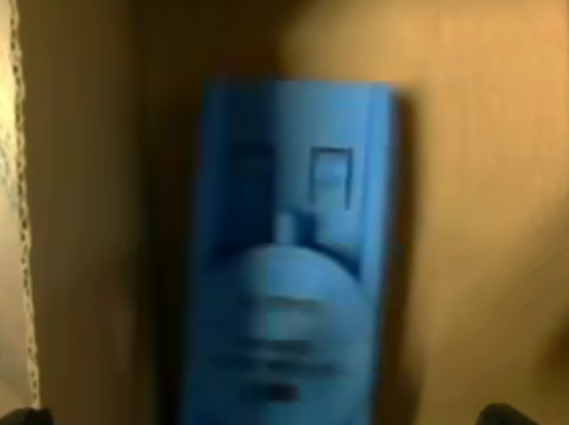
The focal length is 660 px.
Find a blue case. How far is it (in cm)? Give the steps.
Position in the image: (296, 138)
Opposite edges: (189, 321), (377, 337)
Size in pixels = sqrt((377 - 189)**2 + (337 - 321)**2) = 189 px
Physical size ~ 5.0 cm
Distance from the camera = focal length * physical size / size in pixels = 660 * 5.0 / 189 = 17.5 cm
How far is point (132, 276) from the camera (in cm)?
17.1
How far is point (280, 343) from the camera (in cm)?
17.4
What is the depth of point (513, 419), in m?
0.085
